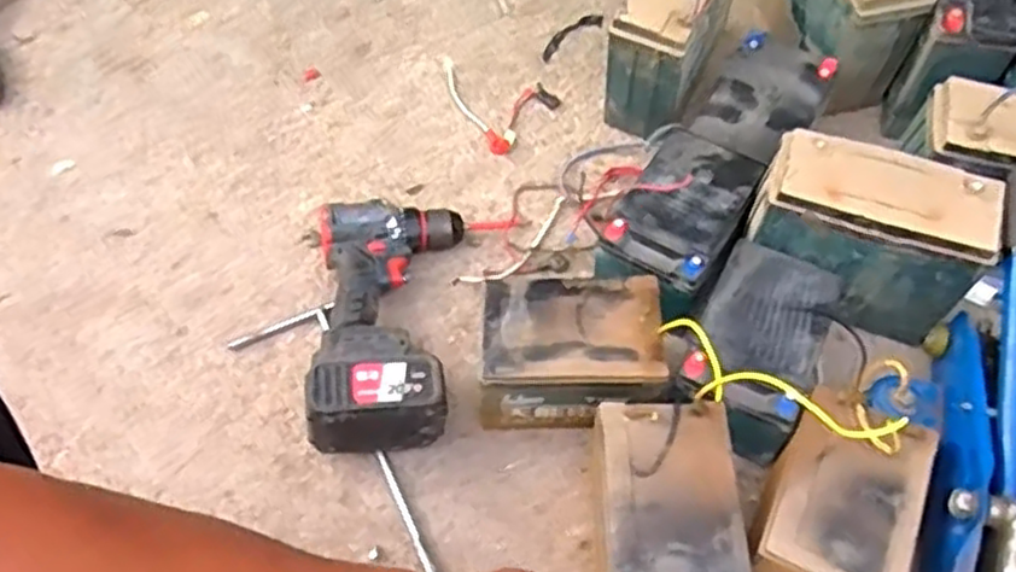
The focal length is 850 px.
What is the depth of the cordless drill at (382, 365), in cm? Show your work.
Edges: (387, 201), (365, 453)
Actual size ≈ 22.6 cm
Size in pixels = √((387 − 365)² + (453 − 201)²) = 253 px
Distance from the camera = focal length × actual size / size in pixels = 850 × 22.6 / 253 = 75.9 cm
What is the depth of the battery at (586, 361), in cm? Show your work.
Edges: (481, 356), (667, 356)
Actual size ≈ 16.0 cm
Size in pixels = 667 − 481 = 186 px
Distance from the camera = focal length × actual size / size in pixels = 850 × 16.0 / 186 = 73.1 cm
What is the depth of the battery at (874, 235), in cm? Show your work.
Edges: (757, 191), (997, 263)
Actual size ≈ 21.9 cm
Size in pixels = √((997 − 757)² + (263 − 191)²) = 251 px
Distance from the camera = focal length × actual size / size in pixels = 850 × 21.9 / 251 = 74.2 cm
